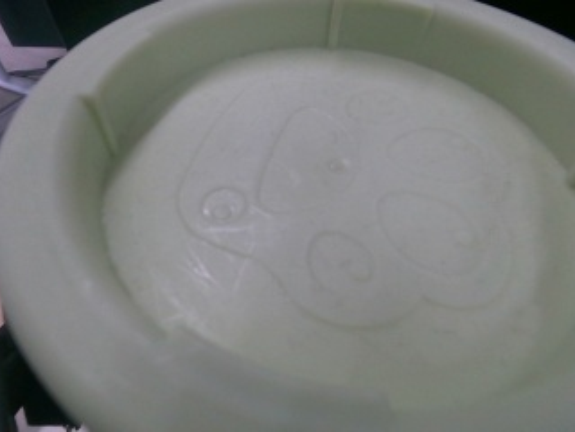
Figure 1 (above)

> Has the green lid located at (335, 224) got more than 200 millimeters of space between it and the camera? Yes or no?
no
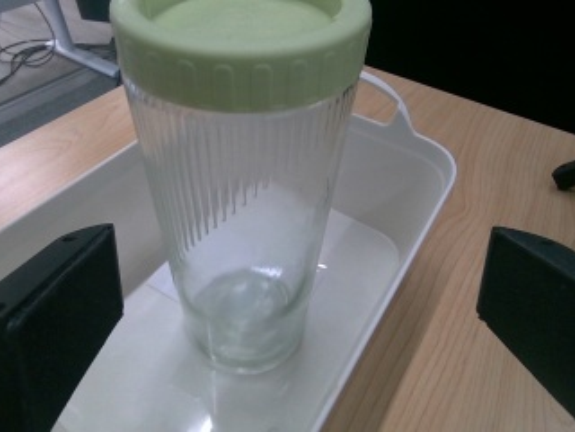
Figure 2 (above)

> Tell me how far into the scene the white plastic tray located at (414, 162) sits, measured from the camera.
about 271 millimeters
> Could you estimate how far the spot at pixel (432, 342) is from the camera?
about 266 millimeters
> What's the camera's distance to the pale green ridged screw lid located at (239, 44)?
about 94 millimeters
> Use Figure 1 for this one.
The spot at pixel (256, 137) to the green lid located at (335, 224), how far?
about 50 millimeters
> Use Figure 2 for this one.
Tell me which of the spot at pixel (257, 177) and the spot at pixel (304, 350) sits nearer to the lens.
the spot at pixel (257, 177)
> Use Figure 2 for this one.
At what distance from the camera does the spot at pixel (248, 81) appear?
about 98 millimeters
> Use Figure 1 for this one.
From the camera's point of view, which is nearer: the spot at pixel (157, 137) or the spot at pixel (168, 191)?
the spot at pixel (168, 191)
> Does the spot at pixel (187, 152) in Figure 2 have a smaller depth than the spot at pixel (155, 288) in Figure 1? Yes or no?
no
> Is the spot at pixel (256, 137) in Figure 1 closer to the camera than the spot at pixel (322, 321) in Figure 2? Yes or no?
yes
